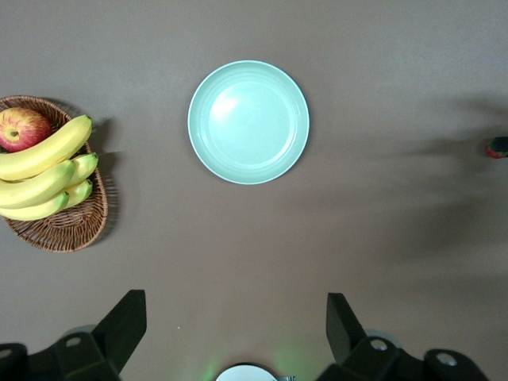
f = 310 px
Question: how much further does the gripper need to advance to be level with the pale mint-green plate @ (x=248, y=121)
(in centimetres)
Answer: 37.0

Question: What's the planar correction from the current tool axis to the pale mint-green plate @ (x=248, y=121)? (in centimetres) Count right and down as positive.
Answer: [-0.3, -15.2]

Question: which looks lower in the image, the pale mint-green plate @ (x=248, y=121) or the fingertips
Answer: the fingertips

